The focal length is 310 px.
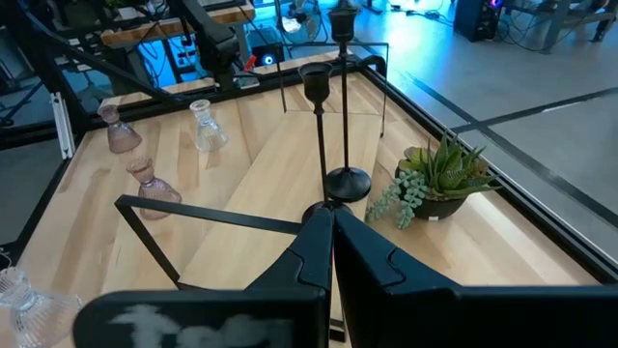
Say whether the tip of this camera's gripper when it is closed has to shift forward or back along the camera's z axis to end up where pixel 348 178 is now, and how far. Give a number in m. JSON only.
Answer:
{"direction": "forward", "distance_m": 0.337}

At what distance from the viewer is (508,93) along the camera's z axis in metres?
2.351

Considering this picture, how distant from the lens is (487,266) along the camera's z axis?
1.274 feet

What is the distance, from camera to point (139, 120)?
786 mm

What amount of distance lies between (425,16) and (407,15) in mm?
246

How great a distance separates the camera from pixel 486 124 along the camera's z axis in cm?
207.6

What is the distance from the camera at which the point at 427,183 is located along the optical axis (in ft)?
1.348

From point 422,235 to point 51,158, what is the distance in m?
0.785

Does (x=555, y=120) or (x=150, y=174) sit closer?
(x=150, y=174)

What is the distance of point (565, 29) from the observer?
2.910 metres

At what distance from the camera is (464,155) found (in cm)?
38.8

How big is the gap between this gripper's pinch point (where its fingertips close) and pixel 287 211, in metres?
0.329

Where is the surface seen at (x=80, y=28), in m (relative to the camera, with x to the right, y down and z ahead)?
(-1.127, -0.727, 1.549)

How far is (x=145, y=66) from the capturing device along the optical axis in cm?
172.4

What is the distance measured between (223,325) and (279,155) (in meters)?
0.508

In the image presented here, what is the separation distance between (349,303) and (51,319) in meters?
0.475

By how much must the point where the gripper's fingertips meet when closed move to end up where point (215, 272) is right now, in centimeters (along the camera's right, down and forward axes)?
(-11.8, 9.6, 26.0)

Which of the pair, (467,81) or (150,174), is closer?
(150,174)

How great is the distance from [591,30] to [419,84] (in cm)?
191.0

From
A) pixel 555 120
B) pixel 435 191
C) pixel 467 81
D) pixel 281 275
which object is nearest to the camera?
pixel 281 275

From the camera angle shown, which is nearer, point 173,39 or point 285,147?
point 285,147

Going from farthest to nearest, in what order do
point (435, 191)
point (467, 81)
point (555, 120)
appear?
point (467, 81)
point (555, 120)
point (435, 191)

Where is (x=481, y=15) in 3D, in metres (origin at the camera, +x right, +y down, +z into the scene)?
(1.787, -1.621, 3.183)

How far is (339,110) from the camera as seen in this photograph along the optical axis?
0.718 m

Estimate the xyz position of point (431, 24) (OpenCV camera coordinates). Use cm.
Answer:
(149.7, -180.2, 375.6)

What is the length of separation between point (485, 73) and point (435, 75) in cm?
39.8

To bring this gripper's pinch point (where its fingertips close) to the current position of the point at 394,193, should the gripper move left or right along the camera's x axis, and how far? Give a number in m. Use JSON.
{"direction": "right", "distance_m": 0.111}
